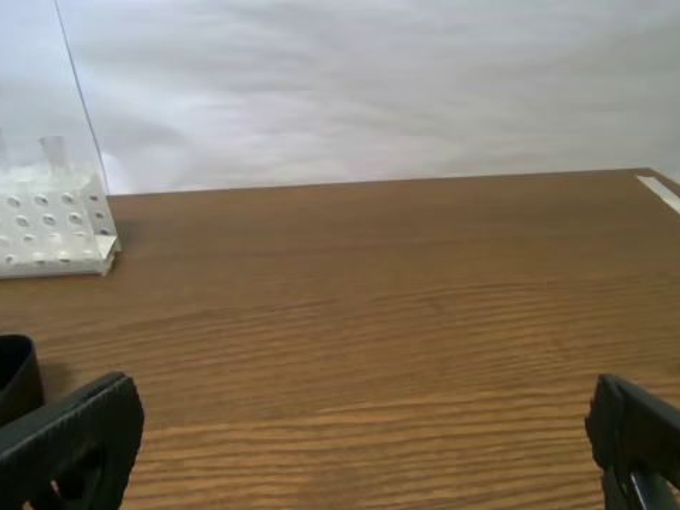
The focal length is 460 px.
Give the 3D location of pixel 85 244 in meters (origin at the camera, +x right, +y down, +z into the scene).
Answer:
(-0.233, -0.010, 0.436)

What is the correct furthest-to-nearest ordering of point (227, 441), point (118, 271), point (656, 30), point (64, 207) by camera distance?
point (656, 30) → point (118, 271) → point (64, 207) → point (227, 441)

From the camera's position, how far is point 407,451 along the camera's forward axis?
284mm

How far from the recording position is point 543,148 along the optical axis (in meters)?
0.652

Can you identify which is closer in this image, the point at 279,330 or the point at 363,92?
the point at 279,330

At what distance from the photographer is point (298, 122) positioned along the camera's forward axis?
59.4cm

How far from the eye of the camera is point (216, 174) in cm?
61.9

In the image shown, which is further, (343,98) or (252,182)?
(252,182)

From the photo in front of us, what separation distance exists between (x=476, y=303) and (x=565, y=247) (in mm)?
159

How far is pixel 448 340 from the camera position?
14.54 inches

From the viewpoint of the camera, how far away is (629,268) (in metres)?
0.455

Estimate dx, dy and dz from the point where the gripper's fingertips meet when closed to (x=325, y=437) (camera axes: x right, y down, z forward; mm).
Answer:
(-15, 86, 198)

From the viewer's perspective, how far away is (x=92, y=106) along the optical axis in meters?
0.556

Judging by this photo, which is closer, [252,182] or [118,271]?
[118,271]

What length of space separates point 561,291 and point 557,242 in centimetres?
9.7

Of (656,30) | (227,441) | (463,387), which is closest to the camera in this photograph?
(227,441)

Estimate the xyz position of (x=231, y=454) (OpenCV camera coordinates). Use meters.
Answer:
(-0.066, 0.122, 0.286)

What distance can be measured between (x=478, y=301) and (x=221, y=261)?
0.837 ft

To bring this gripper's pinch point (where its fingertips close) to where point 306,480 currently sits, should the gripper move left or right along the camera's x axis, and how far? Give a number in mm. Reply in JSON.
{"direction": "left", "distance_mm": 25}

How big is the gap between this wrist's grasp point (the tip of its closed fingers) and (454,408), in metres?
0.238

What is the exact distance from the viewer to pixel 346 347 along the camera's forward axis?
0.365 meters

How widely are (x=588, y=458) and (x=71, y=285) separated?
1.465 feet

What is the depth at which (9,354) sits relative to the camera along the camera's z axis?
1.023 ft

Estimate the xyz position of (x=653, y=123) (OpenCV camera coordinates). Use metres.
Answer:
(0.460, -0.192, 0.649)

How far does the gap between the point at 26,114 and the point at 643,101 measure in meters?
0.796

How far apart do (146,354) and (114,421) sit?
29.7 cm

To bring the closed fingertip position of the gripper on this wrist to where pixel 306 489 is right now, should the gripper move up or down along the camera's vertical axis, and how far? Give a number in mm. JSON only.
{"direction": "down", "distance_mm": 105}
